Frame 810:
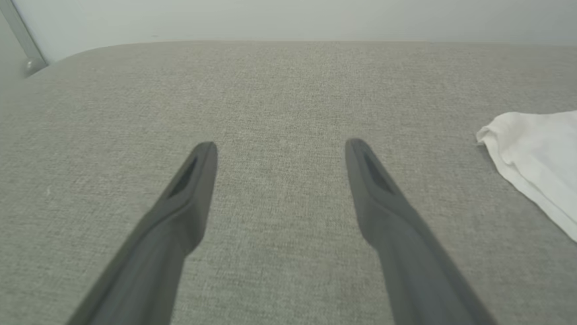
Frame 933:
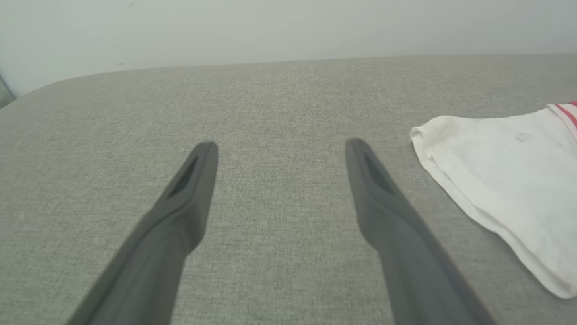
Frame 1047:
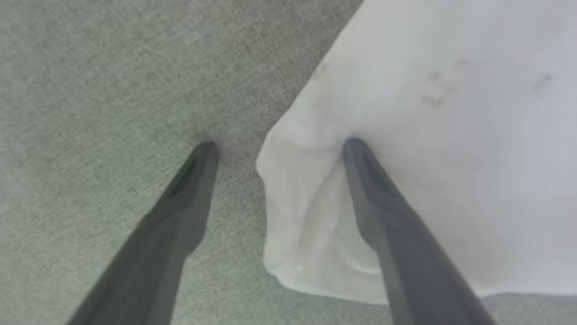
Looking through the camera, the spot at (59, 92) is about 91 mm away.
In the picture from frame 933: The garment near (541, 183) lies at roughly 196 mm from the camera.
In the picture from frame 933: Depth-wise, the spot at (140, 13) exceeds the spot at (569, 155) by 334 mm.
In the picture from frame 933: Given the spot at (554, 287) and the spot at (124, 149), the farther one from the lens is the spot at (124, 149).
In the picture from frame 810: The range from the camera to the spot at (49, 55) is 668 mm.
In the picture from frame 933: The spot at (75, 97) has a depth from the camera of 364 mm.
